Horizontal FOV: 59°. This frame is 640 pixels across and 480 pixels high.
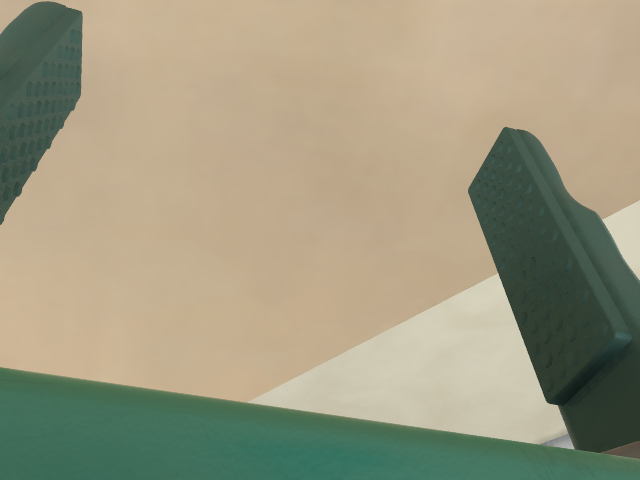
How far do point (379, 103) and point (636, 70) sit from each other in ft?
0.30

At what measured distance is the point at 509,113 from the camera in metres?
0.21

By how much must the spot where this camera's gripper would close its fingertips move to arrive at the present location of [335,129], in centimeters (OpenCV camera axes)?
(1.1, -1.0, 7.3)

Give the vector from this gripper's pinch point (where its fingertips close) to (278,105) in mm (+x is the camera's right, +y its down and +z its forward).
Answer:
(-10, -17, 66)

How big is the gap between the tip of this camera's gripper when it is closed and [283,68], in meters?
0.06

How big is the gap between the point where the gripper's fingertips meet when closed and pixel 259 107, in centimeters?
7.0

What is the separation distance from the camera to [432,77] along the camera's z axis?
20.2 centimetres

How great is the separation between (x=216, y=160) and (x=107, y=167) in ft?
0.14

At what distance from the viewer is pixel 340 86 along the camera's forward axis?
204 millimetres

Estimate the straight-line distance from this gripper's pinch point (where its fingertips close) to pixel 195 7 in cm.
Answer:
7.0

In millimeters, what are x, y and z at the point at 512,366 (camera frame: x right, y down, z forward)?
(553, 363, 1611)

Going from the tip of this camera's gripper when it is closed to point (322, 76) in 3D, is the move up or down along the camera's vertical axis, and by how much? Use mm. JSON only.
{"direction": "up", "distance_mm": 26}

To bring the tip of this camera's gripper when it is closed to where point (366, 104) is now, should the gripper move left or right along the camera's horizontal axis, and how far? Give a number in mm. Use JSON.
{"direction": "right", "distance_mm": 23}

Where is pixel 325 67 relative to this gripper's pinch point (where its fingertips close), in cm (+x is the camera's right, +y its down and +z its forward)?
(0.7, -2.9, 5.6)

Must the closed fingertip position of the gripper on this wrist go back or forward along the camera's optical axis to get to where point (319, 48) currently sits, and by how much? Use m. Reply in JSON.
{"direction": "forward", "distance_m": 0.052}

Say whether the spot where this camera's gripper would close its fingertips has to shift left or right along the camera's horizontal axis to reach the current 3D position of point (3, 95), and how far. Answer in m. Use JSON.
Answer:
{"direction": "left", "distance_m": 0.047}

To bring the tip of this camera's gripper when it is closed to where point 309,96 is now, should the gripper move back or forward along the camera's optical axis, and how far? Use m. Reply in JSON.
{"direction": "forward", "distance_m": 0.064}

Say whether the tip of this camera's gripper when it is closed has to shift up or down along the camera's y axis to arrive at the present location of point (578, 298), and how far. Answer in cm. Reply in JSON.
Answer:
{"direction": "down", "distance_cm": 4.3}

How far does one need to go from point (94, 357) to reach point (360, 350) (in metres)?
1.29

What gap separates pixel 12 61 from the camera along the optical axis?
101mm
